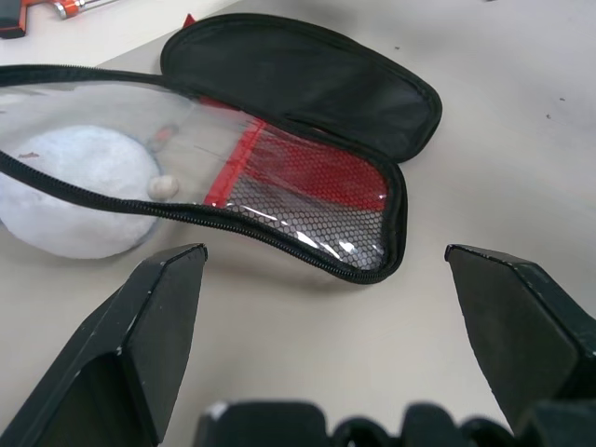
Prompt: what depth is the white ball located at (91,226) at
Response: The camera is 199 mm from the white ball located at (91,226).

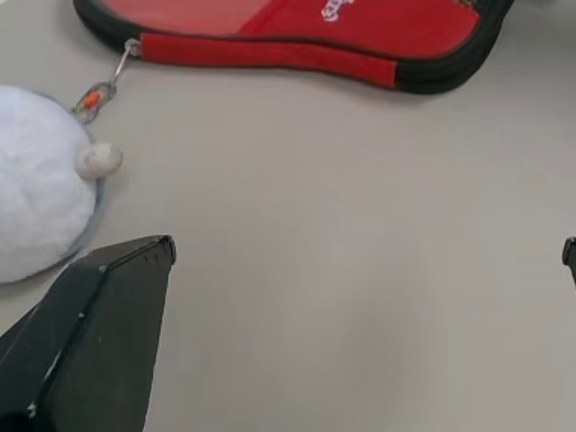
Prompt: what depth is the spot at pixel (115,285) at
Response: The camera is 78 mm from the spot at pixel (115,285).

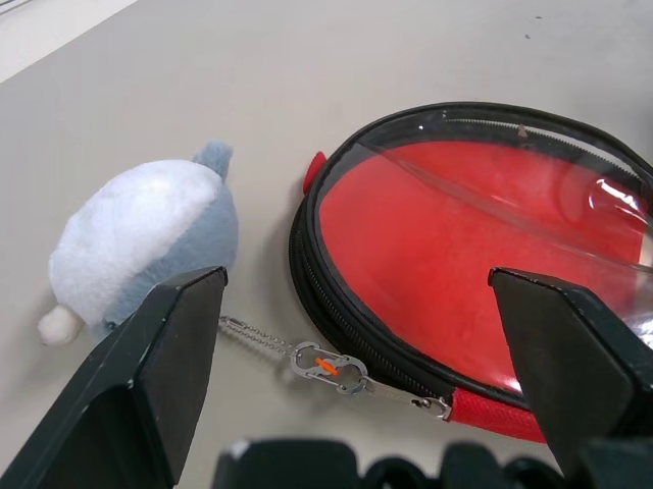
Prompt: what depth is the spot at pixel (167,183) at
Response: The camera is 157 mm from the spot at pixel (167,183).

